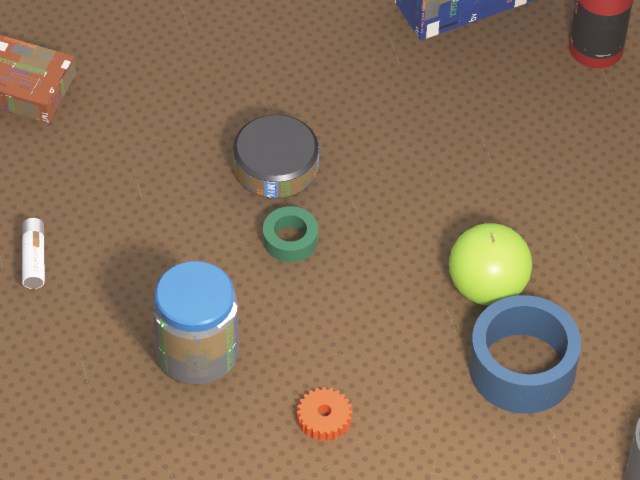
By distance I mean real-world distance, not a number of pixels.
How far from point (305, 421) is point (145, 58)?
1.572 ft

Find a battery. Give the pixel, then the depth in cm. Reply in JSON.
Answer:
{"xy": [33, 253], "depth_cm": 216.9}

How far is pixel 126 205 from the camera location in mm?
2231

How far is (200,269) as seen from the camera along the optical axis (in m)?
2.063

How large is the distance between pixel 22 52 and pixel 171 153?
0.625 ft

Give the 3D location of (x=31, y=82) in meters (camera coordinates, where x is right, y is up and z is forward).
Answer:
(-0.292, 0.159, 2.285)

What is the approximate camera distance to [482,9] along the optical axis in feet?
7.779

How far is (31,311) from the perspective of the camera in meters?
2.155

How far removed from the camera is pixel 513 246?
6.965ft

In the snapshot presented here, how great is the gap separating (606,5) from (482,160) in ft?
0.654

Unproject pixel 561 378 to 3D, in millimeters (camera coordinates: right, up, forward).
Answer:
(221, -127, 2064)

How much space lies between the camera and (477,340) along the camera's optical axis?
208.4 cm

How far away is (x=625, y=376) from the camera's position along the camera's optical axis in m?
2.120

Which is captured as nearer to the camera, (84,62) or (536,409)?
(536,409)

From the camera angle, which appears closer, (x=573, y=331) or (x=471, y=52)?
(x=573, y=331)

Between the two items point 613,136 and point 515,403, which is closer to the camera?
point 515,403

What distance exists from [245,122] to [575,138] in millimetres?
335

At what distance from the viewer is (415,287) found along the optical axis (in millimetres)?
2177
